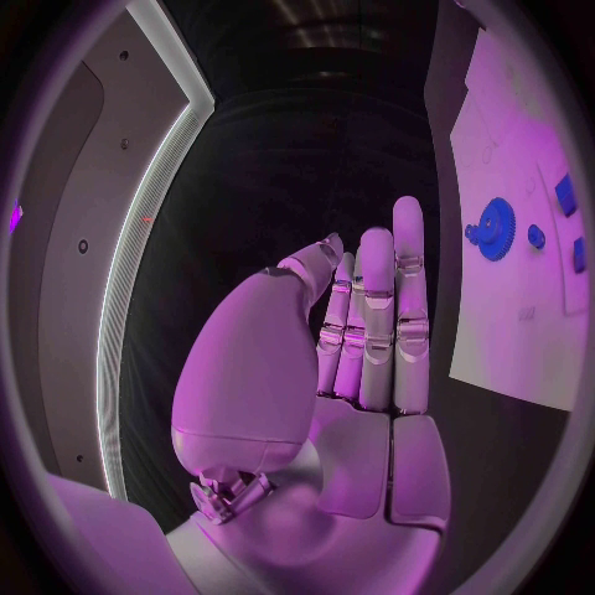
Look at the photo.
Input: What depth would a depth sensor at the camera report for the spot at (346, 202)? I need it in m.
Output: Around 0.647 m.
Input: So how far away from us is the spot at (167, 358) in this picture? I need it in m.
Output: Around 0.810 m.
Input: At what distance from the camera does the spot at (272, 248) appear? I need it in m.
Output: Around 0.708 m.
